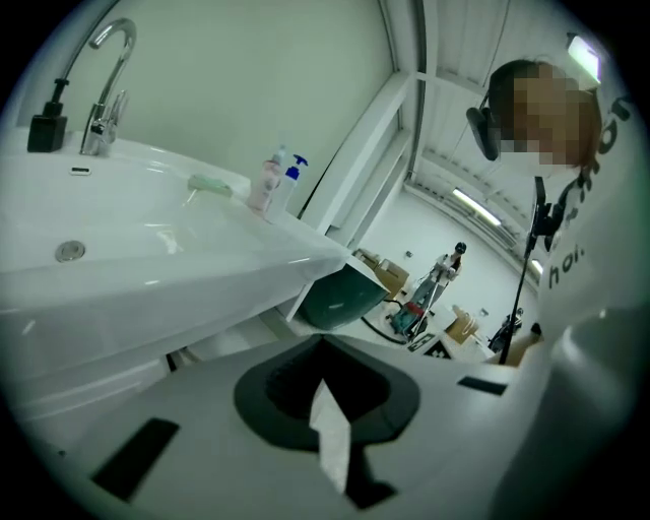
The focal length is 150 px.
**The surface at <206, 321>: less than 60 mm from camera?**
No.

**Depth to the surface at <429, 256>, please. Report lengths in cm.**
Approx. 344.1 cm.

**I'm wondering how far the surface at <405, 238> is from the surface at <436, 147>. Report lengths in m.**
Approx. 2.192 m.

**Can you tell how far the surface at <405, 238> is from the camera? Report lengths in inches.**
Approx. 142.4 in.

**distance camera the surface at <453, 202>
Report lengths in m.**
Approx. 2.837 m.

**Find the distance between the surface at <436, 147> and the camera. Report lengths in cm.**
Approx. 190.7 cm.

